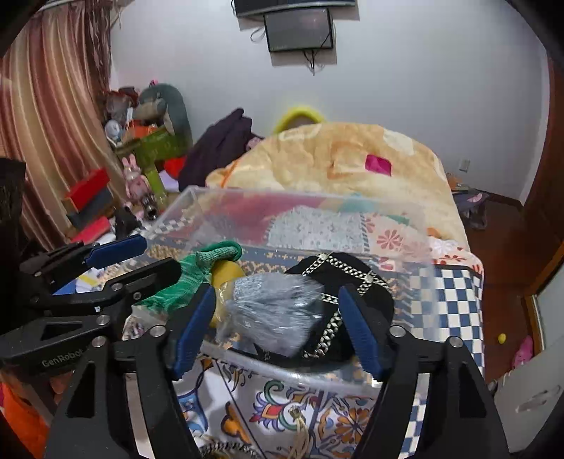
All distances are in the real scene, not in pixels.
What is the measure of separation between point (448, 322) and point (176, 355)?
0.740 ft

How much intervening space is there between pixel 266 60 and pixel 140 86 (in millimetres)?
1155

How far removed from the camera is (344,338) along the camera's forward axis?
131 millimetres

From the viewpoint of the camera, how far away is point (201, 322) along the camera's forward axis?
88 mm

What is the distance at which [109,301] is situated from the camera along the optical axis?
0.273 feet

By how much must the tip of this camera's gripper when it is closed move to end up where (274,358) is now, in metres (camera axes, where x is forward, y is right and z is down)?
(0.017, -0.002, 0.057)

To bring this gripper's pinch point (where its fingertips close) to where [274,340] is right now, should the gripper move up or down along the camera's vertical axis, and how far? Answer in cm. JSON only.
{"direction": "down", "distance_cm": 3.5}

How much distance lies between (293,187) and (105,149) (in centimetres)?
159.8

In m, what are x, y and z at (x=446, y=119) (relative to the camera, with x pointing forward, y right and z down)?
(0.967, 1.145, -0.771)

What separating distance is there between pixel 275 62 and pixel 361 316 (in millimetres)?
1505

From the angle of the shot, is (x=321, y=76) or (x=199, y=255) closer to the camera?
(x=199, y=255)

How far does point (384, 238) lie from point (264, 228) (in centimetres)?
13.5

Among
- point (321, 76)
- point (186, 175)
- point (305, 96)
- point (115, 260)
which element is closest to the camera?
point (115, 260)

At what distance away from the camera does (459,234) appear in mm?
383

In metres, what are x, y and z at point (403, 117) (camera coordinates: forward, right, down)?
(1.092, 0.830, -0.763)

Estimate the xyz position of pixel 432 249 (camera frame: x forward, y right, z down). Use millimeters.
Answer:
(241, 214, 21)

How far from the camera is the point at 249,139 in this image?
852 millimetres

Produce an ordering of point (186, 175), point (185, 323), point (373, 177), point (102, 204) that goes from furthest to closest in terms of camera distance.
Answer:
1. point (102, 204)
2. point (186, 175)
3. point (373, 177)
4. point (185, 323)

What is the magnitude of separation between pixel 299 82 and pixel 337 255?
1371 millimetres

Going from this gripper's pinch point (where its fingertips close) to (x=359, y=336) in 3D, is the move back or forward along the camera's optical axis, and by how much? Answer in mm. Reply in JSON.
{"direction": "back", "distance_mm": 47}

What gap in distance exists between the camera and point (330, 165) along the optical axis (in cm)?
61.4

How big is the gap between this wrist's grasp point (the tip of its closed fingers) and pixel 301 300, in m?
0.028

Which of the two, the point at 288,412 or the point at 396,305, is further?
the point at 396,305

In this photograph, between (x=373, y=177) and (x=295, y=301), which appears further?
(x=373, y=177)

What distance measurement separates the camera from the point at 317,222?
0.746 feet

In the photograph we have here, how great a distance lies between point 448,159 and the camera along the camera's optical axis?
1155 mm

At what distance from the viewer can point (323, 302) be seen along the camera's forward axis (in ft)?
0.483
